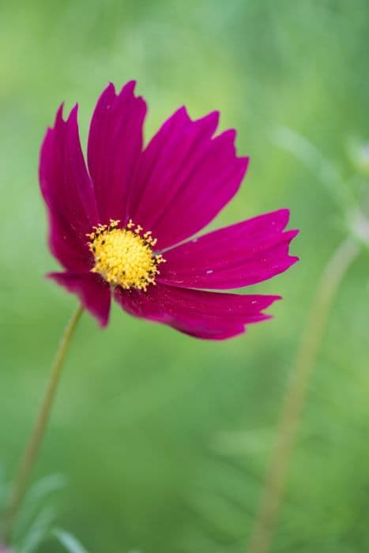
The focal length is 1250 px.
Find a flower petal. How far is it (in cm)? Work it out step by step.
Position in the image: (66, 192)
Opposite edges: (60, 108), (74, 269)
Size in the image = sqrt((74 - 60)^2 + (269 - 108)^2) = 162 px
True size: about 3.3 cm
Depth = focal length * true size / size in the image = 1250 * 3.3 / 162 = 25.5 cm
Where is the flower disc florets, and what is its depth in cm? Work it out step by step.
Position in the image: (125, 255)
Opposite edges: (94, 229), (154, 280)
Size in the image = sqrt((154 - 94)^2 + (280 - 229)^2) = 79 px
True size: about 1.7 cm
Depth = focal length * true size / size in the image = 1250 * 1.7 / 79 = 26.9 cm
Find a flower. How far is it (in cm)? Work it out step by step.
Position in the image: (156, 219)
Opposite edges: (56, 124), (265, 318)
Size in the image = sqrt((265 - 56)^2 + (318 - 124)^2) = 285 px
True size: about 6.1 cm
Depth = focal length * true size / size in the image = 1250 * 6.1 / 285 = 26.8 cm
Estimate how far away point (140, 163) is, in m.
0.272
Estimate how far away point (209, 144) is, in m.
0.268
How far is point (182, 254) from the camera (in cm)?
27.6
